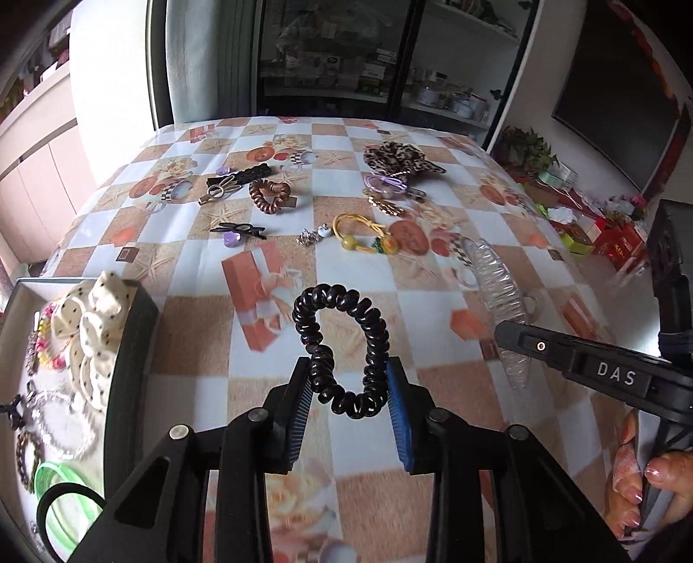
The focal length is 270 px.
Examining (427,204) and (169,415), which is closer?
(169,415)

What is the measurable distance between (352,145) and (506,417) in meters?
0.419

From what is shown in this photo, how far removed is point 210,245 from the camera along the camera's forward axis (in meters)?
0.221

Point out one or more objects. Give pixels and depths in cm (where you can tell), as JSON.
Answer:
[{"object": "black bow clip", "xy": [238, 230], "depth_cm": 22.9}, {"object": "yellow beaded hair tie", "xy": [364, 236]}, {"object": "brown spiral tie", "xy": [269, 197]}, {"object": "leopard scrunchie", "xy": [399, 158], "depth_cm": 31.2}, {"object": "purple tie", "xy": [386, 184]}, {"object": "gold clip", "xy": [386, 206], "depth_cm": 28.3}]

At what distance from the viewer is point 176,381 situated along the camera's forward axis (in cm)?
14.8

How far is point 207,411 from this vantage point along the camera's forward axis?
0.142 metres

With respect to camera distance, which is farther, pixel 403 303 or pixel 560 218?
pixel 560 218

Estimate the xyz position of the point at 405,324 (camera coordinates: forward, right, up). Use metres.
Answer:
(0.201, 0.043, -0.022)

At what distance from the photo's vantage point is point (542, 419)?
164mm

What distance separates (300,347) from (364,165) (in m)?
0.281

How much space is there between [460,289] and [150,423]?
0.273m

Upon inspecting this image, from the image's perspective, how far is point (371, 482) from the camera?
0.133 m

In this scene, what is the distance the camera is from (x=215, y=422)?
0.457 feet

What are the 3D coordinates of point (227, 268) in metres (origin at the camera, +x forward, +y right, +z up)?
(0.209, -0.103, 0.024)

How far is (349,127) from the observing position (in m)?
0.438

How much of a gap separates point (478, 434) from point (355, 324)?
13.3cm

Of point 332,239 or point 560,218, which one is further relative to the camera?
point 560,218

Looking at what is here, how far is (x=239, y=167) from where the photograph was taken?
0.307m
